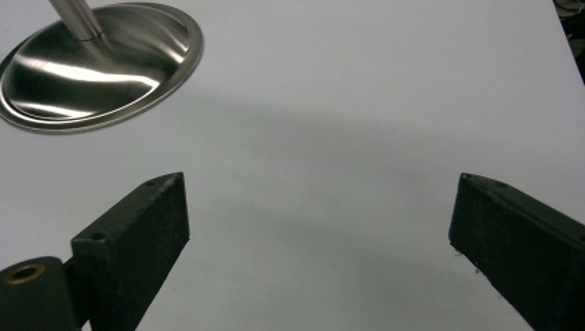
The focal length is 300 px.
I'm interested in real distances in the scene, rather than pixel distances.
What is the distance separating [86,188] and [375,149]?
0.498ft

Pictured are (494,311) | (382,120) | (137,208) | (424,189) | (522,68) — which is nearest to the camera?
(137,208)

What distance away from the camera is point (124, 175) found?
15.7cm

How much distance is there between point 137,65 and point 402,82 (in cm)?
17.3

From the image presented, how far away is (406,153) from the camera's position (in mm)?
156

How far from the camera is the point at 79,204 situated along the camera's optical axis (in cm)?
14.8

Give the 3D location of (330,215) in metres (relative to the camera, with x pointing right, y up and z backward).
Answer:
(0.018, -0.023, -0.139)

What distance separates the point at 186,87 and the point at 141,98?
0.028 meters

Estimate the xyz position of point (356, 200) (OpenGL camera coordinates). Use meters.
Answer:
(0.031, -0.017, -0.142)

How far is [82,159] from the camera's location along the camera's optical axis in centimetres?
16.4

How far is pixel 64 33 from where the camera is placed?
0.217 m

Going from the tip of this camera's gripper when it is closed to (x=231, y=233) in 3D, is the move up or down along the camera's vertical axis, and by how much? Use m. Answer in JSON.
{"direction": "down", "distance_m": 0.025}

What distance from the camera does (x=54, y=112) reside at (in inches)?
7.15

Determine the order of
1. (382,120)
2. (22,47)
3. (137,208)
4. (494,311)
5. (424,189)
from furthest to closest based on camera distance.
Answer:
(22,47), (382,120), (424,189), (494,311), (137,208)

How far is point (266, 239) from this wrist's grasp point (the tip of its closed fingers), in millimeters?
39

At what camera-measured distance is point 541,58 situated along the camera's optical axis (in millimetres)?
195

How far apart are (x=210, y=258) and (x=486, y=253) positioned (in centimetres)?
10.2

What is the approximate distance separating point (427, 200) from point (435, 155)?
0.028m

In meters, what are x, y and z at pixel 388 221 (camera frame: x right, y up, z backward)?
(0.044, -0.025, -0.136)

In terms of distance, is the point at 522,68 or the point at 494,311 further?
the point at 522,68

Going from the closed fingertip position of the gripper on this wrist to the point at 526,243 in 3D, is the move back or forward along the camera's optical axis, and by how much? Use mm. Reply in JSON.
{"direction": "back", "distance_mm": 48}

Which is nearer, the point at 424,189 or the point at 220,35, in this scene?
the point at 424,189

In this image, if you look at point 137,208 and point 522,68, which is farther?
point 522,68

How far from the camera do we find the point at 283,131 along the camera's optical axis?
6.64 inches

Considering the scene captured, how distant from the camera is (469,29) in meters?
0.217

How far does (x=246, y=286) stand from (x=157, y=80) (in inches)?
5.65

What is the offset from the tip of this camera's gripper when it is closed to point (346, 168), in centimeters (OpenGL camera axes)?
(1.9, 0.5, -4.0)
